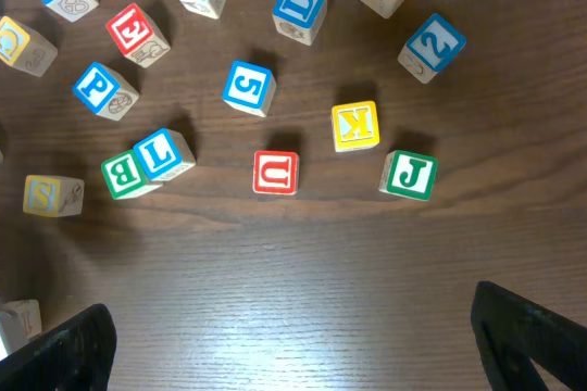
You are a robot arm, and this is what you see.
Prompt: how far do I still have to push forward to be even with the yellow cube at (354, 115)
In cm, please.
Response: 17.3

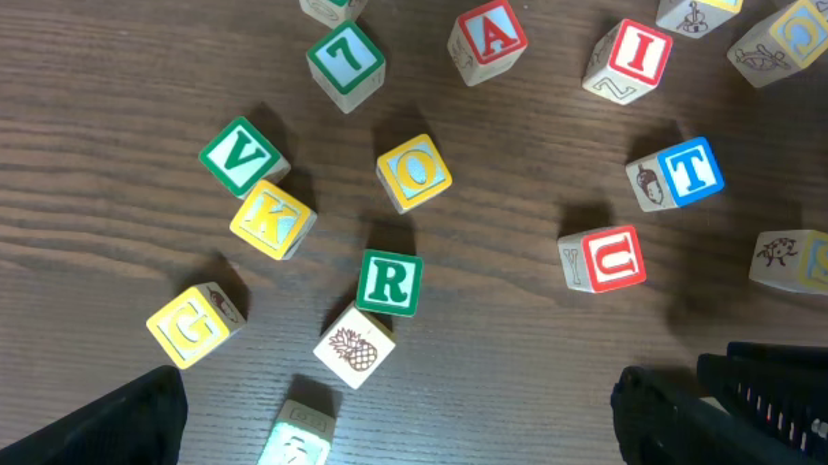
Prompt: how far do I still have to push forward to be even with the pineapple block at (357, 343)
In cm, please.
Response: 10.2

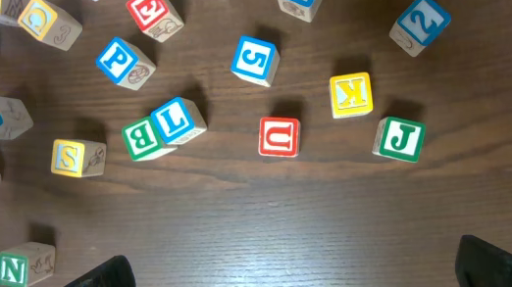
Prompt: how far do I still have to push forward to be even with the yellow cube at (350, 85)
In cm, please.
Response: 17.3

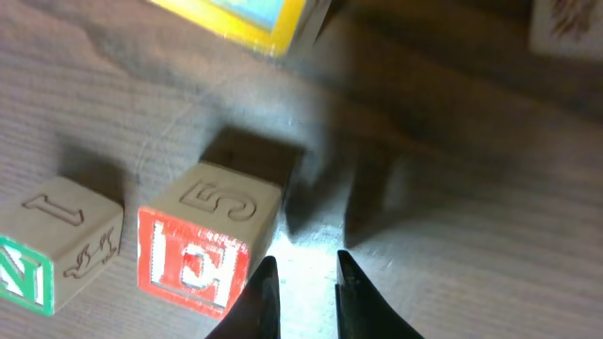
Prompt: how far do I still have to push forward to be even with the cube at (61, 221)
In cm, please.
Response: 1.1

